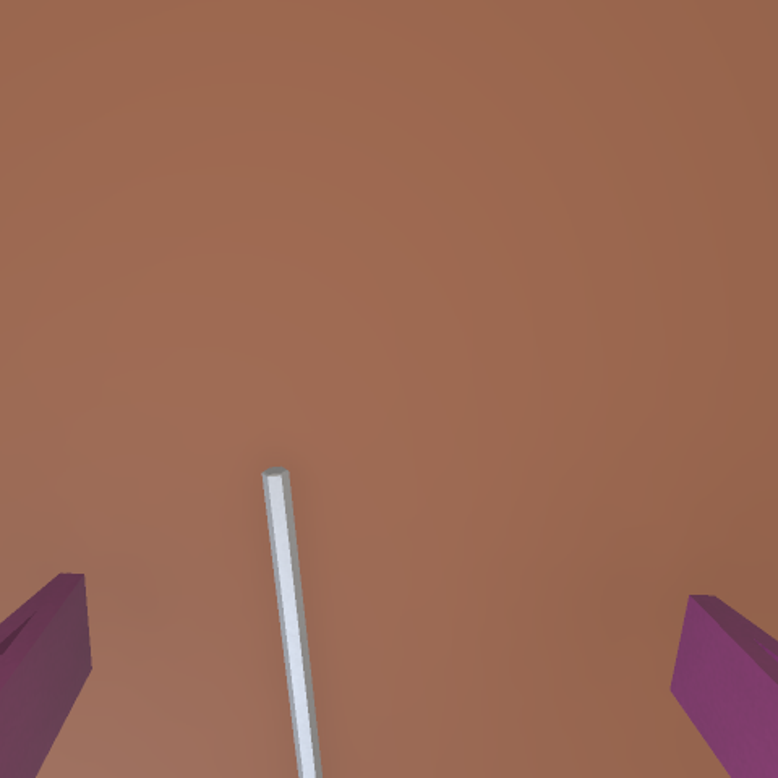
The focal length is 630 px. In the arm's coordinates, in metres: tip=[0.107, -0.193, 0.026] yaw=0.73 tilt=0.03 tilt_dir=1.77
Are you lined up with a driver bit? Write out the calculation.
Driver bit: at (292, 619)
Where the gripper would land: (376, 598)
Gap right in the picture ~ -0.015 m
Gap up in the picture ~ -0.002 m
Picture right, in the arm's axes = (cos(yaw), sin(yaw)) = (cos(0.73), sin(0.73)) = (0.745, 0.667)
Picture up, in the arm's axes = (-sin(yaw), cos(yaw)) = (-0.667, 0.745)
Move = gap right * picture right + gap up * picture up = -0.015 * (0.745, 0.667) + (-0.002) * (-0.667, 0.745) = (-0.010, -0.011) m
Goal = tip + move = (0.107, -0.193) + (-0.010, -0.011) = (0.097, -0.204) m
Length of the move = sqrt((-0.010)**2 + (-0.011)**2) = 0.015 m
Lined up (within 0.02 m)? 0.015 < 0.02, so yes
